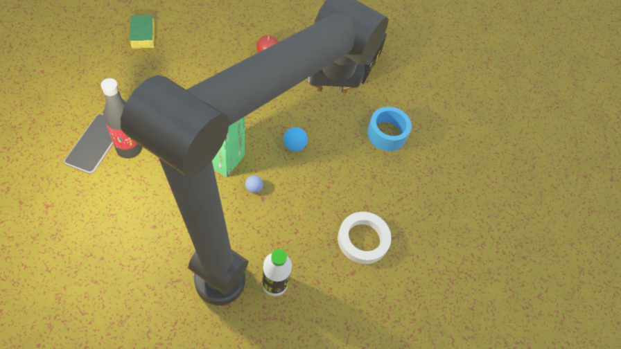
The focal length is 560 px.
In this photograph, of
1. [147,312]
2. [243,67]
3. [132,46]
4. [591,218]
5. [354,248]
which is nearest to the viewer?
[243,67]

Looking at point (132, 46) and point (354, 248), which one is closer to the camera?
point (354, 248)

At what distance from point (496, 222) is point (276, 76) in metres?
0.818

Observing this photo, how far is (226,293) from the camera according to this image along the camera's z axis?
1.114 metres

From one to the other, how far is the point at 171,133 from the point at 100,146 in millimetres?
793

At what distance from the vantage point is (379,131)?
4.397 ft

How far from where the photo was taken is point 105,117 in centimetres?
116.6

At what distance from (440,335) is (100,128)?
89.4 centimetres

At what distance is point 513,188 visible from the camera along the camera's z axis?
53.49 inches

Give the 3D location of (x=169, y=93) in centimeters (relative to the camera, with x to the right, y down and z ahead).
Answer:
(-14.8, -8.5, 58.4)

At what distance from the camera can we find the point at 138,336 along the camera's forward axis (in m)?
1.088

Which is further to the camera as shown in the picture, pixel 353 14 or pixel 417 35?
pixel 417 35

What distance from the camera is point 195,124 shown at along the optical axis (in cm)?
56.8

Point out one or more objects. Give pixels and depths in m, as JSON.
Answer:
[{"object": "bottle", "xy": [114, 120], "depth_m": 1.160}, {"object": "ball", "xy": [295, 139], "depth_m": 1.299}, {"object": "sponge", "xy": [142, 31], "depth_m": 1.438}]

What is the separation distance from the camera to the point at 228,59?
1.465 meters

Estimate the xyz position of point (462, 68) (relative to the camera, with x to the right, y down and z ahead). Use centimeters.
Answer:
(42.1, -29.2, 153.9)

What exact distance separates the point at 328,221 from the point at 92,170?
54.2 centimetres

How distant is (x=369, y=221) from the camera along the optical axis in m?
1.246
